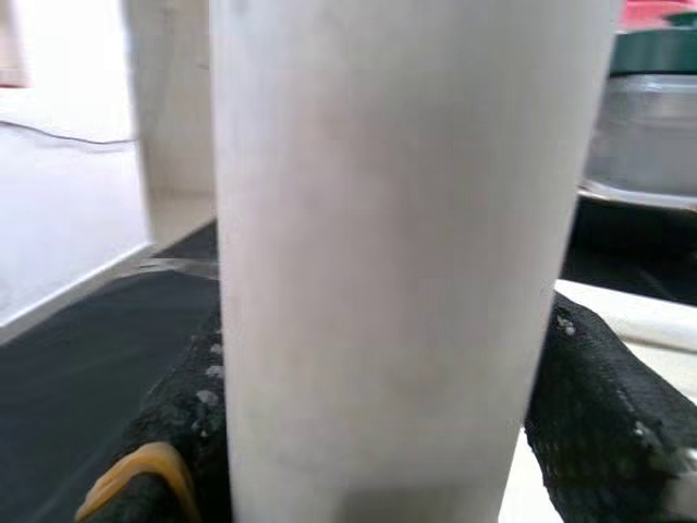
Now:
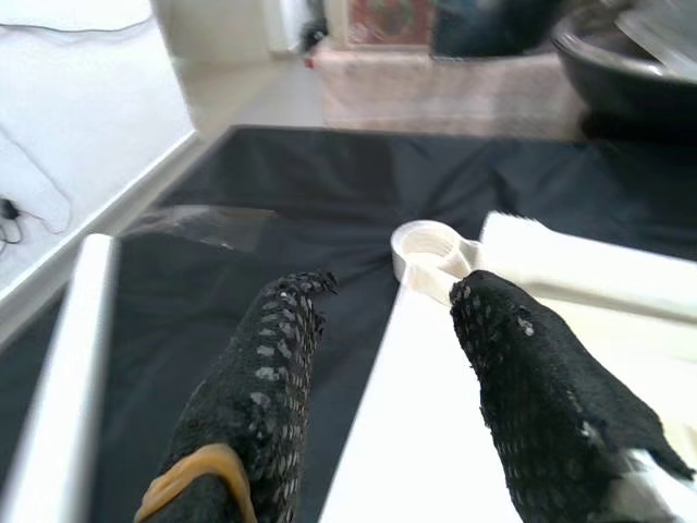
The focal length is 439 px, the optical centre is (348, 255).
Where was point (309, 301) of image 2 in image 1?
on the gripper
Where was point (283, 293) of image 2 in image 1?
on the gripper
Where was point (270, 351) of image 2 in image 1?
on the gripper
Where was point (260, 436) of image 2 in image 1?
on the gripper
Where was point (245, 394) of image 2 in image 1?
on the gripper
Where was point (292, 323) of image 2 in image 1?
on the gripper
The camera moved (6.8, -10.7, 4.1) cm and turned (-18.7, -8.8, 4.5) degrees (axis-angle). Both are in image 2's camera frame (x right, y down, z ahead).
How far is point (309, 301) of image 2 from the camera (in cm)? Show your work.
Match in image 1: it moves with the camera, so can't triangulate
Estimated depth ~ 8.6 cm
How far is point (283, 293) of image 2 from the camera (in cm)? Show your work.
Match in image 1: it moves with the camera, so can't triangulate
Estimated depth ~ 8.2 cm
